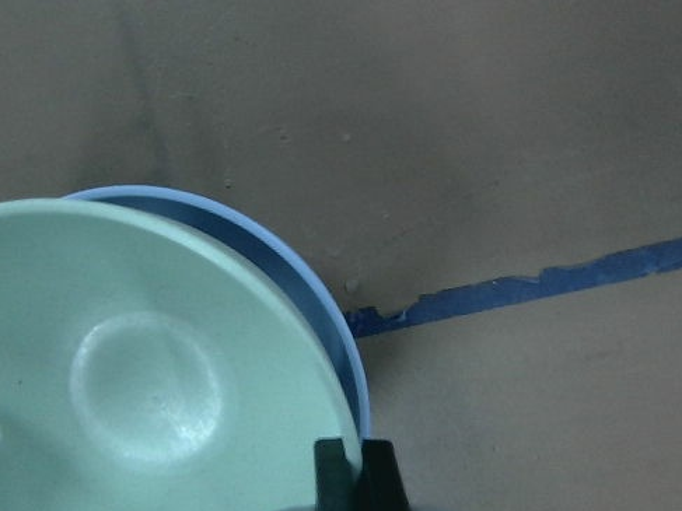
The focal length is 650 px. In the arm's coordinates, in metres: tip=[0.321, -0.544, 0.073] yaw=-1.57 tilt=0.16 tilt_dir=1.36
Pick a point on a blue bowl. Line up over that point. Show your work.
Blue bowl: at (192, 210)
Going straight down, the gripper lands at: (373, 393)
Error right in the picture: about -0.058 m
Error up in the picture: about 0.067 m
Picture right, in the arm's axes = (cos(yaw), sin(yaw)) = (cos(-1.57), sin(-1.57)) = (0.001, -1.000)
Picture up, in the arm's axes = (-sin(yaw), cos(yaw)) = (1.000, 0.001)
Move = error right * picture right + error up * picture up = -0.058 * (0.001, -1.000) + 0.067 * (1.000, 0.001) = (0.067, 0.058) m
Target = tip + move = (0.321, -0.544) + (0.067, 0.058) = (0.388, -0.486) m
Distance to move = sqrt(0.067^2 + 0.058^2) = 0.089 m
Already lined up (within 0.02 m)? 0.089 >= 0.02, so no
